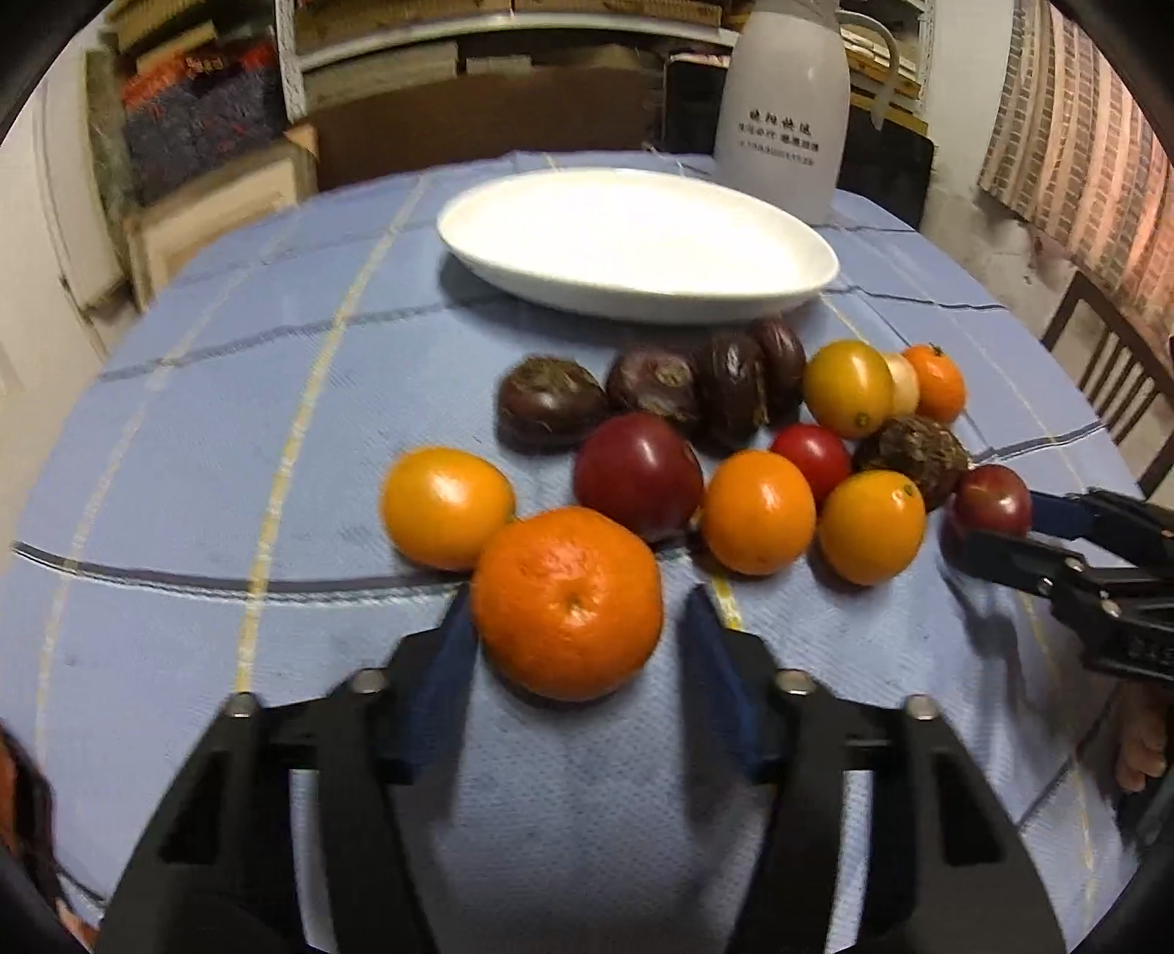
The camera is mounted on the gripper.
**Tell me the width of the large orange in the real world. Use millimetres.**
44 mm

**How far is the empty white oval dish at [661, 312] located from the large orange at [567, 602]? Use millimetres.**
141 mm

**Say which is nearer to the lens: the blue checked tablecloth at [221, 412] or the large orange.**
the large orange

**depth from camera for the empty white oval dish
Use millimetres.**
185 mm

